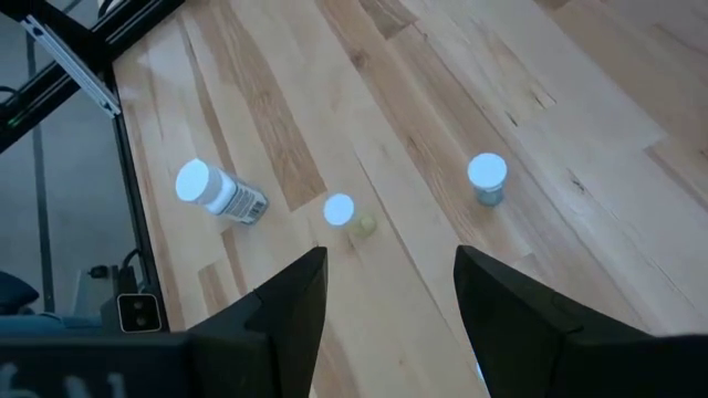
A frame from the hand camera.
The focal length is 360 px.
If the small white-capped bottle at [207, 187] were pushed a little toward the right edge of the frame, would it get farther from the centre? no
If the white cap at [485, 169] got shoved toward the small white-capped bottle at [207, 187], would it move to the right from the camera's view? no
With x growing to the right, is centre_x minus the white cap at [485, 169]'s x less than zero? yes
